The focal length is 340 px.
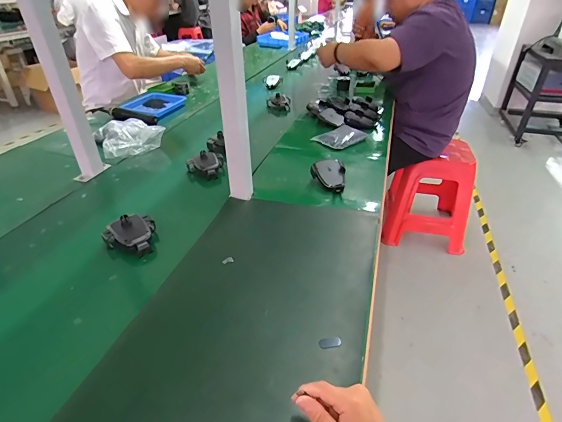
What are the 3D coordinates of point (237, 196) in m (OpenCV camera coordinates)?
(-0.099, -0.034, 0.783)

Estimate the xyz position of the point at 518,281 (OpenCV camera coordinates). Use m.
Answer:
(1.014, 0.301, 1.464)

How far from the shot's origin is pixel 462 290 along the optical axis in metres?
1.44

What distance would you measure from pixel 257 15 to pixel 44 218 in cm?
210.7

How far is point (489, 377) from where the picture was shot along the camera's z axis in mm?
1205

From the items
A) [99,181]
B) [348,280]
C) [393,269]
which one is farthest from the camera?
[393,269]

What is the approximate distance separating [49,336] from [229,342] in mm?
370

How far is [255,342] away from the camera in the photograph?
47.7cm

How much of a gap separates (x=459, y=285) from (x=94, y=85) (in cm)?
174.9

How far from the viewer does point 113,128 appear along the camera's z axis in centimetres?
100.3

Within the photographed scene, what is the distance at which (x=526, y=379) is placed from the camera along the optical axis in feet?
3.71

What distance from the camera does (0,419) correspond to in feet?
1.70

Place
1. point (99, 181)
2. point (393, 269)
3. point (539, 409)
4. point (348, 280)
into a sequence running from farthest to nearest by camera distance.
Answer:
1. point (393, 269)
2. point (539, 409)
3. point (99, 181)
4. point (348, 280)

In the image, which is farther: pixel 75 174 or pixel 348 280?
pixel 75 174

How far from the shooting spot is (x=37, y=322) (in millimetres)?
609

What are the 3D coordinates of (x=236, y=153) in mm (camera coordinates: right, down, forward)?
(-95, -123, 738)

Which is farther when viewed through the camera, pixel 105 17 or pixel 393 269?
pixel 393 269

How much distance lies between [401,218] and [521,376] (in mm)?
726

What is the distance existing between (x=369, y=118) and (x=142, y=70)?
900 mm

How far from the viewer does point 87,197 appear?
808 mm

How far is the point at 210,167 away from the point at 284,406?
606 millimetres

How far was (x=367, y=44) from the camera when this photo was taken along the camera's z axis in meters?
1.12
